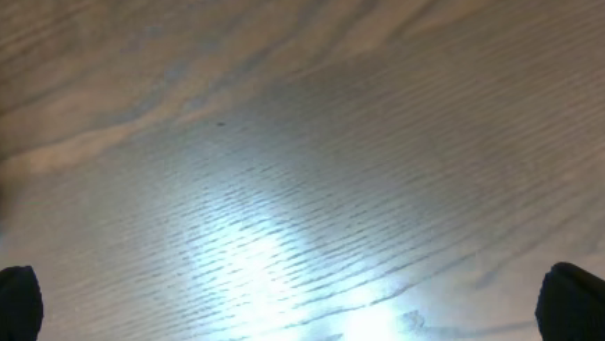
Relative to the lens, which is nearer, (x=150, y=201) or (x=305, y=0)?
(x=305, y=0)

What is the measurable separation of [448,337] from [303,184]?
0.155 meters

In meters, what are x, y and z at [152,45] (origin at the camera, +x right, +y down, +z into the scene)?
(-0.091, -0.076, 0.267)

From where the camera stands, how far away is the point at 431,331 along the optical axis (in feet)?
1.081

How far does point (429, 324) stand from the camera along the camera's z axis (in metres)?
0.328

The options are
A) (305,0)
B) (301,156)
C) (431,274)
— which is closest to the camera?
(305,0)

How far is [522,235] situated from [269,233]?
0.168m

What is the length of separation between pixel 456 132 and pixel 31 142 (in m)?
0.273

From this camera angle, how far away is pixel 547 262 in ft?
1.017

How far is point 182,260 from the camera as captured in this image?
315 millimetres

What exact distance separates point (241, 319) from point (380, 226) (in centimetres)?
12.1

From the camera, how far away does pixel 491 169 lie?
289 millimetres

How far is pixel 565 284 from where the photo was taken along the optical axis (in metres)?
0.085

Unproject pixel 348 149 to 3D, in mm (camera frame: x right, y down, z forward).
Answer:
(29, -14, 287)

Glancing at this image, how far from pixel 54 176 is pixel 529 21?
312 mm

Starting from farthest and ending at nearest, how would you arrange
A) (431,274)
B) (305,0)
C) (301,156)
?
(431,274) → (301,156) → (305,0)

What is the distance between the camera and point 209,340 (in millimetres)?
336

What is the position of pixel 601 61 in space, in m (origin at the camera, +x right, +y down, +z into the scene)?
(0.178, -0.065, 0.266)

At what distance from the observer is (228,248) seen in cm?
31.1

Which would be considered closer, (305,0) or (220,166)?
(305,0)

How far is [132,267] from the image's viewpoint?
317mm

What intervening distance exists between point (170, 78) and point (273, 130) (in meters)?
0.071

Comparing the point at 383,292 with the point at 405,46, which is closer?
the point at 405,46
